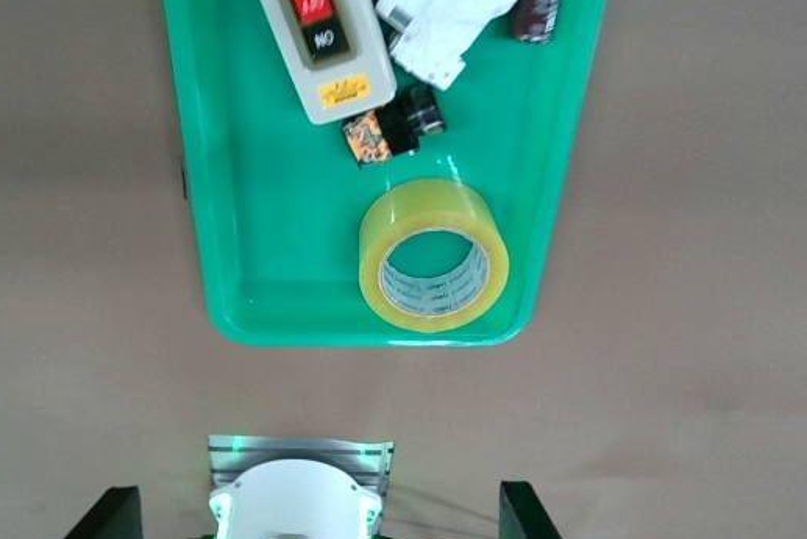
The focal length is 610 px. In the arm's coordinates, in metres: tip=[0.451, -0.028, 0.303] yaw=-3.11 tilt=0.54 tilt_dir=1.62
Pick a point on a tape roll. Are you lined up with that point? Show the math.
Tape roll: pixel (442, 302)
Going straight down, the gripper lands at: (338, 118)
Gap right in the picture ~ 0.076 m
Gap up in the picture ~ -0.159 m
Picture right, in the arm's axes = (cos(yaw), sin(yaw)) = (cos(-3.11), sin(-3.11)) = (-1.000, -0.032)
Picture up, in the arm's axes = (-sin(yaw), cos(yaw)) = (0.032, -1.000)
Move = gap right * picture right + gap up * picture up = 0.076 * (-1.000, -0.032) + (-0.159) * (0.032, -1.000) = (-0.081, 0.157) m
New position = tip + move = (0.451, -0.028) + (-0.081, 0.157) = (0.370, 0.129) m
Length of the move = sqrt((-0.081)**2 + 0.157**2) = 0.177 m
Lined up (within 0.02 m)? 0.177 >= 0.02, so no
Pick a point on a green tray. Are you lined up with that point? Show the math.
Green tray: pixel (283, 197)
Going straight down, the gripper lands at: (338, 118)
Gap right in the picture ~ -0.046 m
Gap up in the picture ~ -0.082 m
Picture right, in the arm's axes = (cos(yaw), sin(yaw)) = (cos(-3.11), sin(-3.11)) = (-1.000, -0.032)
Picture up, in the arm's axes = (-sin(yaw), cos(yaw)) = (0.032, -1.000)
Move = gap right * picture right + gap up * picture up = -0.046 * (-1.000, -0.032) + (-0.082) * (0.032, -1.000) = (0.043, 0.083) m
New position = tip + move = (0.451, -0.028) + (0.043, 0.083) = (0.494, 0.055) m
Length of the move = sqrt(0.043**2 + 0.083**2) = 0.093 m
Lined up (within 0.02 m)? 0.093 >= 0.02, so no
